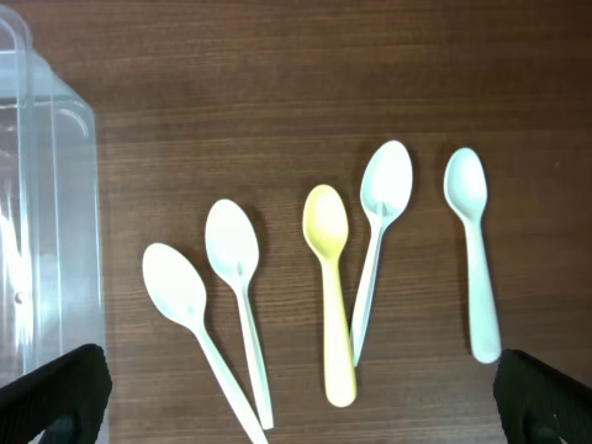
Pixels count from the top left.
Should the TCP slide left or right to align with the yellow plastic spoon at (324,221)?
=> right
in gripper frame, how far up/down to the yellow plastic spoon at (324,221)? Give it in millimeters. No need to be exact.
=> 52 down
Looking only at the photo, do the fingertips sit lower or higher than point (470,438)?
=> higher
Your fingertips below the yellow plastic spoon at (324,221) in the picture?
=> yes
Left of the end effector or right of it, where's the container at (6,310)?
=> left
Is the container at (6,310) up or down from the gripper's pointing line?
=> down
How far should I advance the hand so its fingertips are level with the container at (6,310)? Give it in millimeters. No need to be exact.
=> 160
